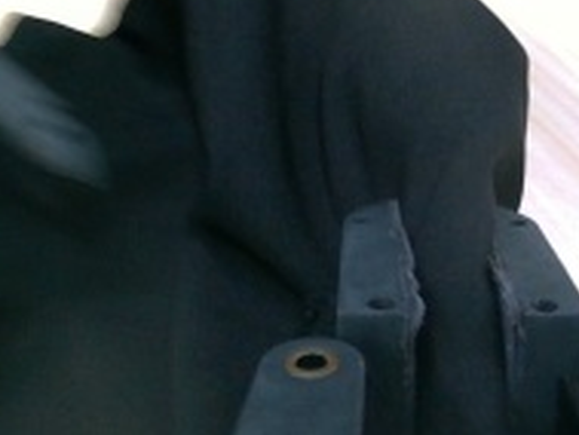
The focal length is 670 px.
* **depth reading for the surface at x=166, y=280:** 17.3 cm.
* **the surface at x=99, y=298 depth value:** 17.6 cm.
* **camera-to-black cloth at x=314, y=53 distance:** 16.2 cm.
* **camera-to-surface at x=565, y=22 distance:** 22.8 cm.
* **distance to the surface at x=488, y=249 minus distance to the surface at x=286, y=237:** -5.9 cm.
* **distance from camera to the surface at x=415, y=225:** 10.7 cm.
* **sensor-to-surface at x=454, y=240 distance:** 9.9 cm.
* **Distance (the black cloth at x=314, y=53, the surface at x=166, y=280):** 6.7 cm.
